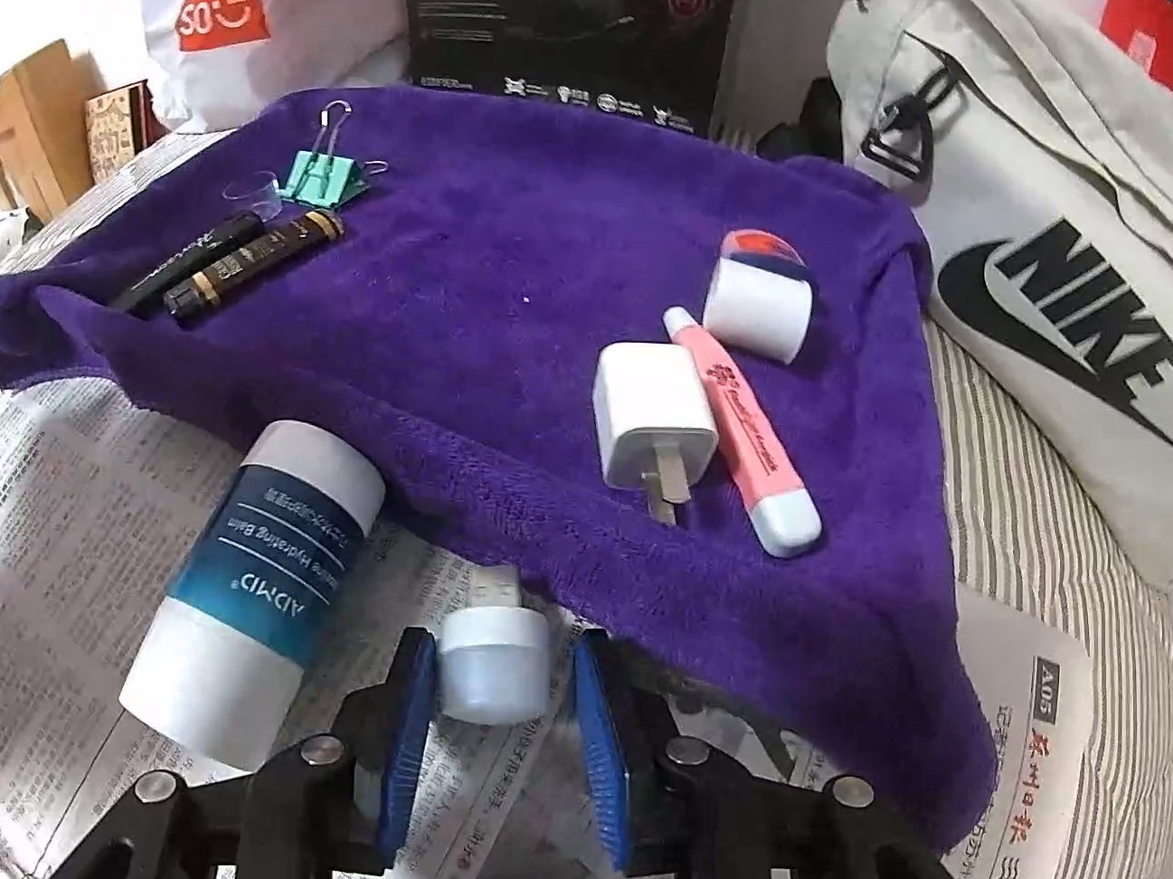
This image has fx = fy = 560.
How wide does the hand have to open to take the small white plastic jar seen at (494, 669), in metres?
roughly 0.022 metres
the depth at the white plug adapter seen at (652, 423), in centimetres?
Its depth is about 12.1 centimetres.
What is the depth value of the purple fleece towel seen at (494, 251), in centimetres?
It's 19.9 centimetres away.
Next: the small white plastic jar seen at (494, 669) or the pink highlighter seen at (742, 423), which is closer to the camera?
Looks like the small white plastic jar.
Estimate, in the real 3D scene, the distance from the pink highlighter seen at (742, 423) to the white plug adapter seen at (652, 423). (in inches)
~1.4 inches
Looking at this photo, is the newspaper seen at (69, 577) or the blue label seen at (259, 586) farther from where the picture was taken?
The more distant is the newspaper.
